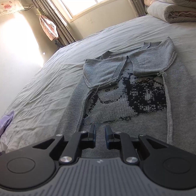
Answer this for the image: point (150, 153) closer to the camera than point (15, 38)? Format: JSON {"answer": true}
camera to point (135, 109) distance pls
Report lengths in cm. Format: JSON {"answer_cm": 18.3}
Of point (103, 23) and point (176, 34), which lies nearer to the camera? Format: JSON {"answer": "point (176, 34)"}
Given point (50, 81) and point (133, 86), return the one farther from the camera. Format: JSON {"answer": "point (50, 81)"}
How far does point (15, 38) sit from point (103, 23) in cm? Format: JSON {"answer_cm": 175.9}
